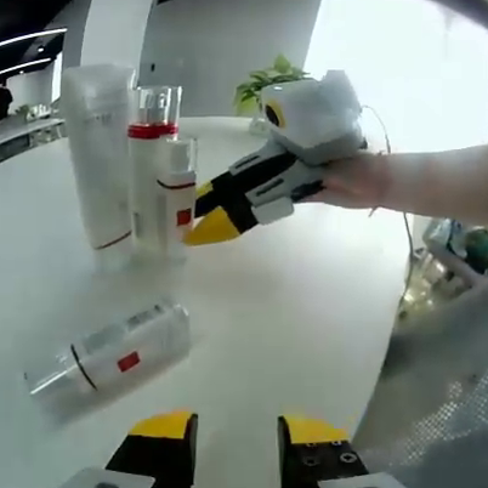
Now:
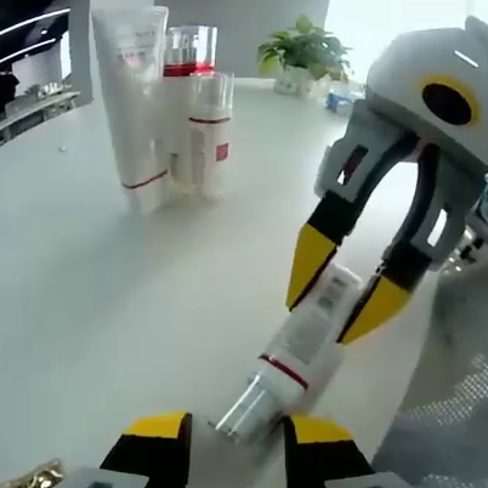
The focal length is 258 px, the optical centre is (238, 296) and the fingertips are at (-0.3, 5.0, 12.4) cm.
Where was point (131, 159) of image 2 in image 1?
[98, 220]
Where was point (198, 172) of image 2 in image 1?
[161, 235]
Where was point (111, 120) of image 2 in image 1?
[79, 181]
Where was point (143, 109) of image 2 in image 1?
[109, 171]
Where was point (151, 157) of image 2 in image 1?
[116, 218]
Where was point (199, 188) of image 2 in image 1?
[162, 250]
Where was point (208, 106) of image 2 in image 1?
[170, 171]
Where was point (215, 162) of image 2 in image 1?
[176, 226]
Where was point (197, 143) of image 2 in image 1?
[160, 207]
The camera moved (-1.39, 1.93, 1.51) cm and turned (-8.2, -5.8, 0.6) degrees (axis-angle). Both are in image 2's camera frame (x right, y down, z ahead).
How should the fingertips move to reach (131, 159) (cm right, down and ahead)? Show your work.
Match in image 1: (98, 220)
Lens distortion: too large to triangulate
Estimated depth ≈ 16.9 cm
Right of the camera ≈ -8.4 cm
Down from the camera ≈ -10.8 cm
From the fingertips = (right, down, depth) - fingertips = (-8.4, -10.8, 16.9) - (-0.3, 5.0, 12.4) = (-8.1, -15.8, 4.5) cm
Is that point where the fingertips would close? no
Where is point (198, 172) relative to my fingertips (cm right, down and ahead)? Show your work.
Match in image 1: (161, 235)
Lens distortion: too large to triangulate
Estimated depth ≈ 20.0 cm
Right of the camera ≈ -3.4 cm
Down from the camera ≈ -10.5 cm
From the fingertips = (right, down, depth) - fingertips = (-3.4, -10.5, 20.0) - (-0.3, 5.0, 12.4) = (-3.1, -15.5, 7.6) cm
Is that point where the fingertips would close? no
